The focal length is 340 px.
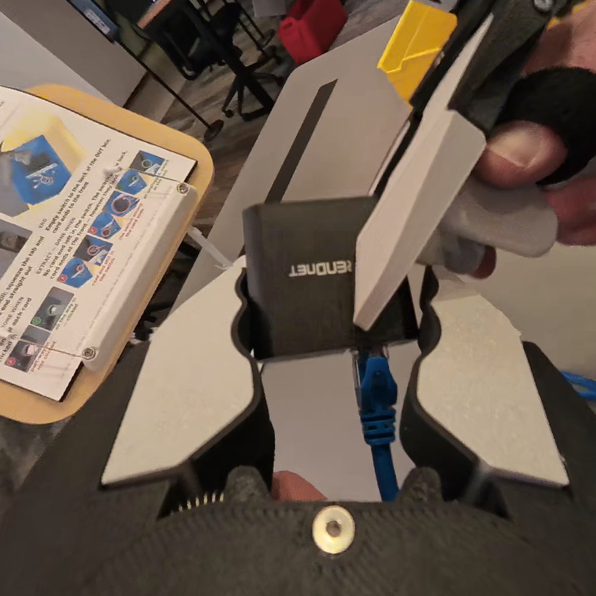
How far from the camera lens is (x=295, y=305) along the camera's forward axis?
0.347ft

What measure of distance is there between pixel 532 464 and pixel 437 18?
1.810ft

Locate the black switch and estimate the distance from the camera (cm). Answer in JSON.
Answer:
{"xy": [304, 270], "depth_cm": 10.9}

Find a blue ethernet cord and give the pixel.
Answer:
[376, 393]

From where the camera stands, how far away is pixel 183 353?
8.9cm

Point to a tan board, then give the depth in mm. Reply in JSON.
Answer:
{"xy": [195, 154], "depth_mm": 417}

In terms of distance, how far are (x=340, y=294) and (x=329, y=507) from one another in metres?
0.065

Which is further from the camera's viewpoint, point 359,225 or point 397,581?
point 359,225

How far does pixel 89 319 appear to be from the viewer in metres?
0.361

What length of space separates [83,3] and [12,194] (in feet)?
9.907

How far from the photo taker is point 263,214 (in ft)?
0.374

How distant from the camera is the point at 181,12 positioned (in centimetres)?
236.7

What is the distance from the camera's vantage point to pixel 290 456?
361 mm

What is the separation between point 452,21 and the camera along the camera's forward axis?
43.4 cm

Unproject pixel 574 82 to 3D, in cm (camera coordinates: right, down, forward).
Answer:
(8.0, -6.2, 8.8)

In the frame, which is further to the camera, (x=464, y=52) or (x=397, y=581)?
(x=464, y=52)

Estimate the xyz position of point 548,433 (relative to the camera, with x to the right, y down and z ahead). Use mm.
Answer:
(49, 26, 61)

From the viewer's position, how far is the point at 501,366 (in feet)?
0.247

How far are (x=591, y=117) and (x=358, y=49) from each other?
0.715m

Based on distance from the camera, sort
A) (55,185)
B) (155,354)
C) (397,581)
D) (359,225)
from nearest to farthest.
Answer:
(397,581)
(155,354)
(359,225)
(55,185)
